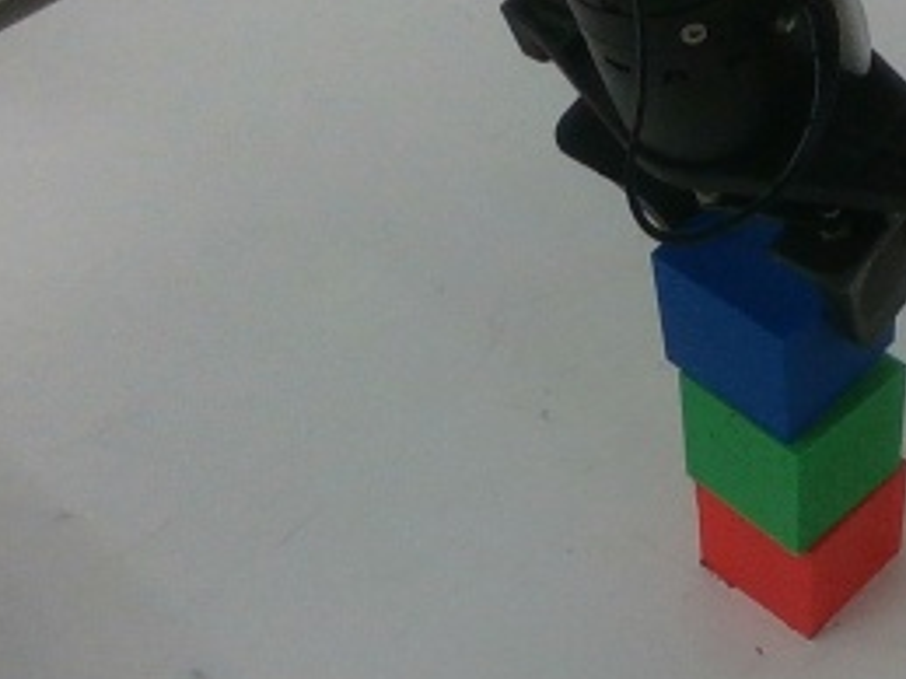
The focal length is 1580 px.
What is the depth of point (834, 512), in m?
0.49
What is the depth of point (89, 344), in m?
0.64
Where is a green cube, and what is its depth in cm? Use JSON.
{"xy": [795, 484], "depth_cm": 46.5}
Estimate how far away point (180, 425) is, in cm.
60.5
